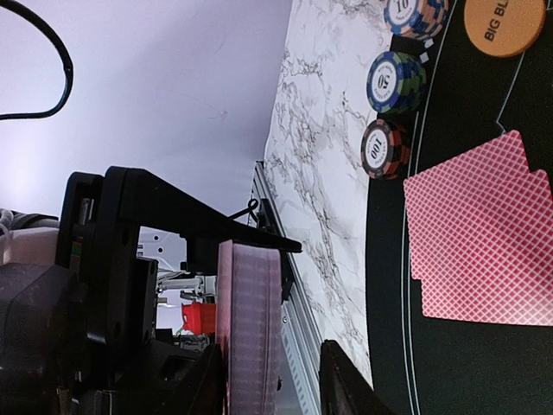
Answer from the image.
1. Distance from the surface at (411, 108) to the surface at (524, 251) (cm)?
10.7 cm
2. Camera-to-surface at (492, 271) range (cm)?
10.8 cm
3. what depth is the surface at (524, 251) at
Measure in cm.
9.2 cm
4. Does the surface at (283, 118) appear deeper in the image than the surface at (411, 108)?
yes
5. Which is nearest the camera out of the surface at (119, 368) and the surface at (50, 157)?
the surface at (119, 368)
6. Looking at this photo, what's the depth of the surface at (244, 158) (cm)?
64.1 cm
7. Please compute the straight-line distance between the surface at (119, 368) and the surface at (50, 157). Measure in cm.
63.5 cm
8. The surface at (283, 118) and the surface at (492, 271): distance (cm)?
38.7 cm
